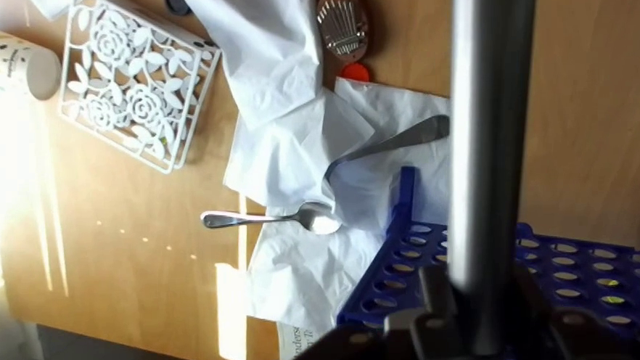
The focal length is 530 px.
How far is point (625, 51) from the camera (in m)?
0.49
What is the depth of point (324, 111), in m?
0.55
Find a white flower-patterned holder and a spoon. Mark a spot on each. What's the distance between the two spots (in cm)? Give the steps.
White flower-patterned holder: pixel (143, 106), depth ~ 59.7 cm
Spoon: pixel (313, 219), depth ~ 62.0 cm
Difference across the image ~ 22.6 cm
Depth difference = 62.0 - 59.7 = 2.3 cm
Total distance = sqrt(difference across the image**2 + depth difference**2) = sqrt(22.6**2 + 2.3**2) = 22.7 cm
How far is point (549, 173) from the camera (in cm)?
54.8
